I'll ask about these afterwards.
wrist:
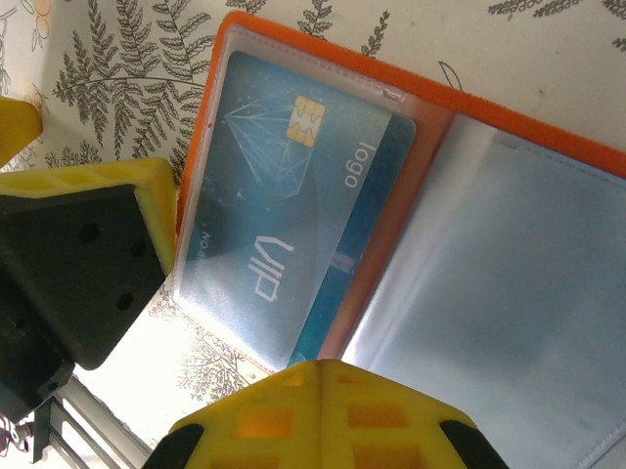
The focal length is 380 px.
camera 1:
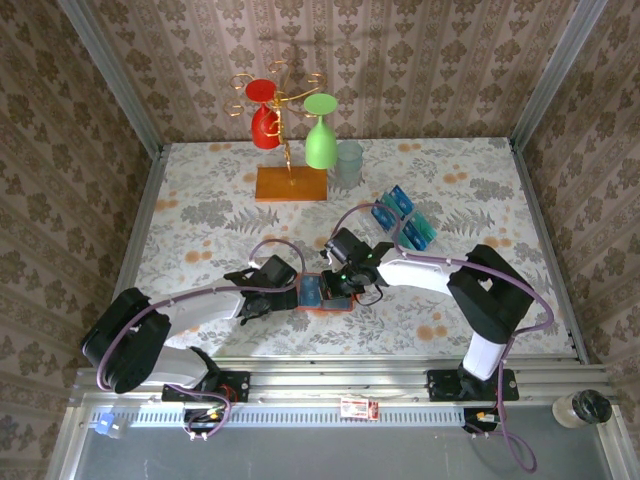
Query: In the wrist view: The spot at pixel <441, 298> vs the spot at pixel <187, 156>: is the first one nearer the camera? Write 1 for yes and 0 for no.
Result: 1
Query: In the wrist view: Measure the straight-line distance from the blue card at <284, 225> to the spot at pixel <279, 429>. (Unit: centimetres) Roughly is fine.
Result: 5
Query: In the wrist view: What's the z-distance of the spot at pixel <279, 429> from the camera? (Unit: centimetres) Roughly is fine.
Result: 7
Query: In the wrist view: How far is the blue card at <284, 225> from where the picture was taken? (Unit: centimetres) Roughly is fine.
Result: 11
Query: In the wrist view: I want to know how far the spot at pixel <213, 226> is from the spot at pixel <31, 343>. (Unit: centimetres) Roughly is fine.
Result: 6
